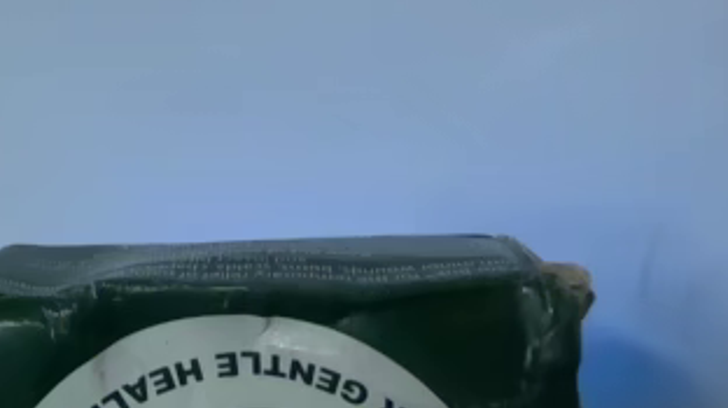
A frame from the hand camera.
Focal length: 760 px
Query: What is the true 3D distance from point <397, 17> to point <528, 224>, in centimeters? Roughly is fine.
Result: 5
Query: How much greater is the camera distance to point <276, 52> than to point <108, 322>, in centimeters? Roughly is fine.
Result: 8
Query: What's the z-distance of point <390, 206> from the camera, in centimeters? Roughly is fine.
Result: 16
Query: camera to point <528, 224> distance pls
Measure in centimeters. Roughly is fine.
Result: 16
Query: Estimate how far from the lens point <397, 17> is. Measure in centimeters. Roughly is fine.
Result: 14
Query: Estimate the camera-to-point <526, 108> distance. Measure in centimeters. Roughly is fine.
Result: 15
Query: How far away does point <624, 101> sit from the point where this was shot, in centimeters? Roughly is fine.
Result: 14
